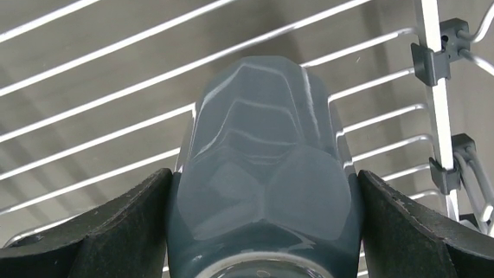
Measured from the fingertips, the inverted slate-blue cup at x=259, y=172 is 4 cm away.
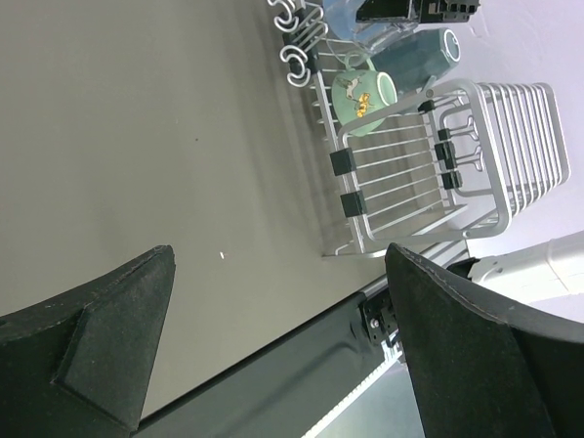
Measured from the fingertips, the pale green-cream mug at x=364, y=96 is 40 cm away.
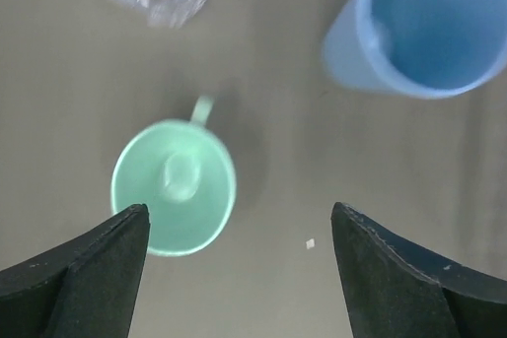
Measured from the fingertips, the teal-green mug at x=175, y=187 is 19 cm away.
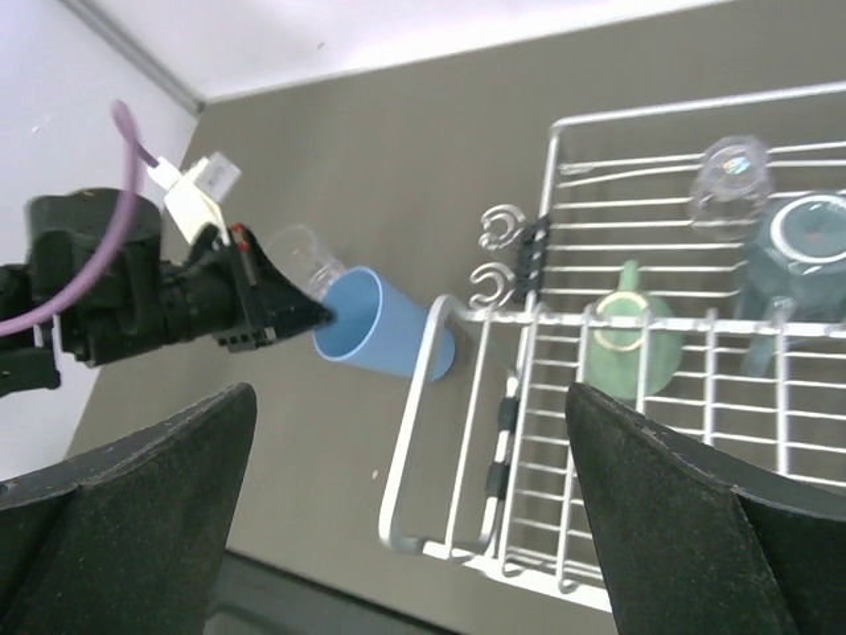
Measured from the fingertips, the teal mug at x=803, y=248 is 30 cm away.
